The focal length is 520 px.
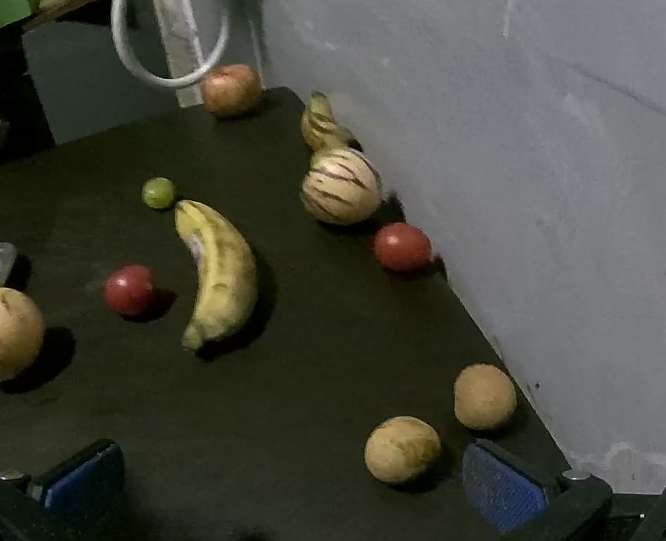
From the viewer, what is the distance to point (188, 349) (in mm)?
275

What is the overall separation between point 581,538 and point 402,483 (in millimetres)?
126

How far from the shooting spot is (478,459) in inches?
4.93

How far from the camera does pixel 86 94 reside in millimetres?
1131

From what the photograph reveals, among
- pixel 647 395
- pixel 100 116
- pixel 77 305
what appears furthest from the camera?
pixel 100 116

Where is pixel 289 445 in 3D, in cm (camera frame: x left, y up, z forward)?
(1.8, -7.6, 22.1)

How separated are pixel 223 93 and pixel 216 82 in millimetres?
15

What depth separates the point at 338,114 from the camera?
45.6cm

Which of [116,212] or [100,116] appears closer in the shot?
[116,212]

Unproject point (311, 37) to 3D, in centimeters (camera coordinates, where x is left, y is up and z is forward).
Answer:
(1.7, 22.2, 46.7)

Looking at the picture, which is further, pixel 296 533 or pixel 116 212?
pixel 116 212

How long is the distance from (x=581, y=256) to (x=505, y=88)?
0.073 m

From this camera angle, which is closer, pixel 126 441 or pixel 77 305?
pixel 126 441

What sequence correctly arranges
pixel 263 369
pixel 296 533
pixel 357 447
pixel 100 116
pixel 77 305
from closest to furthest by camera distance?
pixel 296 533 → pixel 357 447 → pixel 263 369 → pixel 77 305 → pixel 100 116

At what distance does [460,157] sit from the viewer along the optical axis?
0.255 m

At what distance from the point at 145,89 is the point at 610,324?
49.06 inches

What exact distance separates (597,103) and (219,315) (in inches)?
7.79

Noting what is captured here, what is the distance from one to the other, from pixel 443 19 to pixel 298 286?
0.170 m

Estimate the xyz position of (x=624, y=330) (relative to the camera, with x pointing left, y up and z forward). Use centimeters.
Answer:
(-10.1, -1.8, 16.1)

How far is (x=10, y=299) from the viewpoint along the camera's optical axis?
0.252 meters

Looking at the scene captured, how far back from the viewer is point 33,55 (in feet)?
3.373

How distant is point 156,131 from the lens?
572mm

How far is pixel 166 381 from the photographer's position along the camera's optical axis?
0.846 ft
